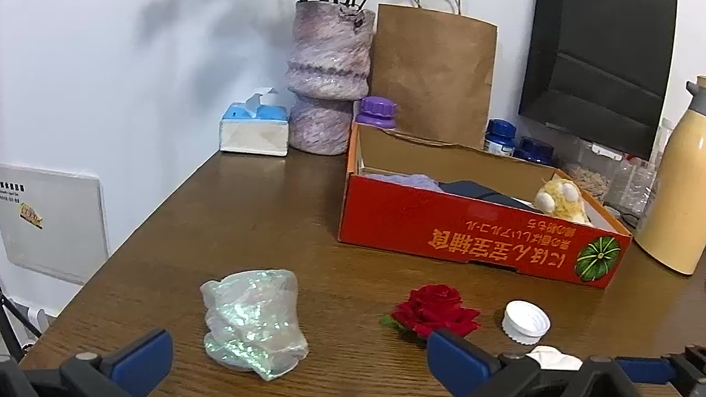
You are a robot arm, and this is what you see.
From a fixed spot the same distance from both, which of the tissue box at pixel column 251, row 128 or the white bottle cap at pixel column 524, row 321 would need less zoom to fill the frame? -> the tissue box
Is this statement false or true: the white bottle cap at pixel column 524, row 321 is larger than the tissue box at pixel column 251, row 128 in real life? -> false
